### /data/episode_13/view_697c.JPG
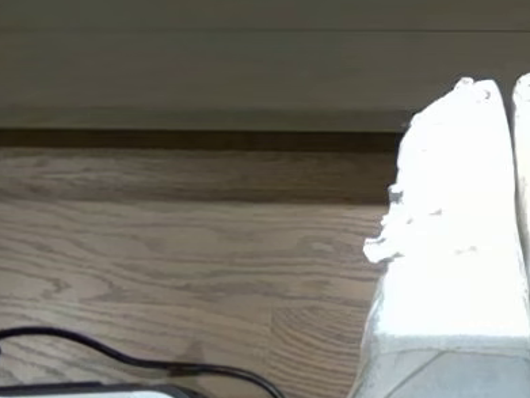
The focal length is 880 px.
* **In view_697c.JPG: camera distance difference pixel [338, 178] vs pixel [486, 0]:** 16.0 in.
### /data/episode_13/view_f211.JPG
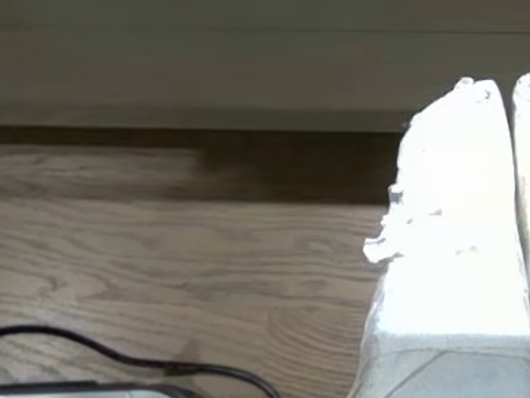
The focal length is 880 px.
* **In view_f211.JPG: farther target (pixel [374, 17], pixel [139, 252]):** Pixel [139, 252].
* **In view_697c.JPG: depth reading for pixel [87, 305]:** 37.4 in.
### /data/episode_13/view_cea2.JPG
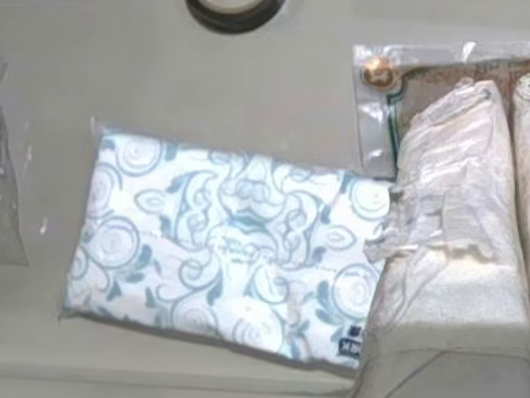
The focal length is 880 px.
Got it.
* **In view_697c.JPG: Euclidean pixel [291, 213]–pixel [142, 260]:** 6.3 in.
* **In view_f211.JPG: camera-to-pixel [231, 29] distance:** 23.7 in.
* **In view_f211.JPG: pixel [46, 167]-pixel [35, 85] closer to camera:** Pixel [35, 85].
